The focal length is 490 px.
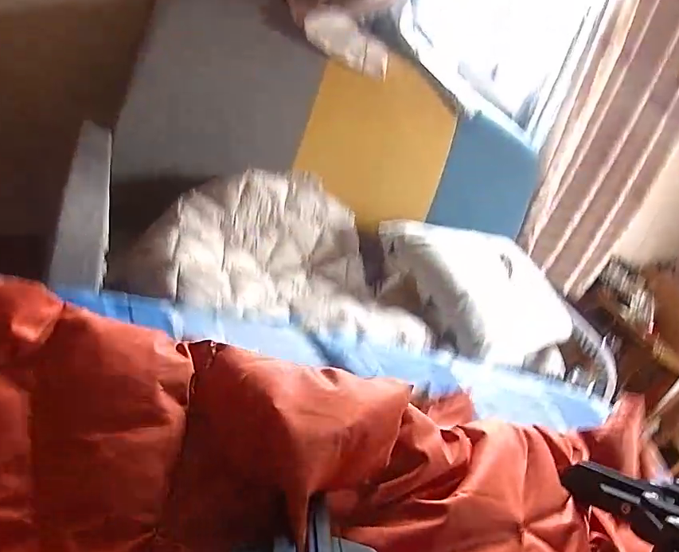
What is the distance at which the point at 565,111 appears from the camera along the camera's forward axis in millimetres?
1332

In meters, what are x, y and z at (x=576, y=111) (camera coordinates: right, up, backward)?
(0.711, 0.531, -1.316)

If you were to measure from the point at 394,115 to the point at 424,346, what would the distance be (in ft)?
1.865

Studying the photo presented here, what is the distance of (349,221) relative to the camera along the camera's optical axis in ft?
3.192

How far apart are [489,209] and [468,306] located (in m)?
0.548

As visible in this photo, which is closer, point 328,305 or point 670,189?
point 328,305

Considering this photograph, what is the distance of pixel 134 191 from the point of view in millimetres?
880

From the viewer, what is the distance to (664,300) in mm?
1948

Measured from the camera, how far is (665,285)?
198.8cm

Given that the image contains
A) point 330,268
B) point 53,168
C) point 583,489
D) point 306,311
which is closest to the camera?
point 583,489

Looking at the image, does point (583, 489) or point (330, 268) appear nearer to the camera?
point (583, 489)

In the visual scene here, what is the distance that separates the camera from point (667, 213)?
200.8 centimetres

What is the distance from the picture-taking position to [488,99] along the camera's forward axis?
58.42 inches

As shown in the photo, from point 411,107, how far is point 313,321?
644 millimetres

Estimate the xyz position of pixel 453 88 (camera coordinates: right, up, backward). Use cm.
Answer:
(28.4, 47.5, -114.7)

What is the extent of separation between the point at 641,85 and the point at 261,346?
160.1cm

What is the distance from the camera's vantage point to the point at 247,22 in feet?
2.901

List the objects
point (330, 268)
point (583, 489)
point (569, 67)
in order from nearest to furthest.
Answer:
point (583, 489), point (330, 268), point (569, 67)

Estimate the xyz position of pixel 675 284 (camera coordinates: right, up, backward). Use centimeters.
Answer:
(160.0, 5.7, -196.3)

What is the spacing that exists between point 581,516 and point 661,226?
238.5 cm

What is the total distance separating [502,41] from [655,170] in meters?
0.737

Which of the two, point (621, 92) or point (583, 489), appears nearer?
point (583, 489)

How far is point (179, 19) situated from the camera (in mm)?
824
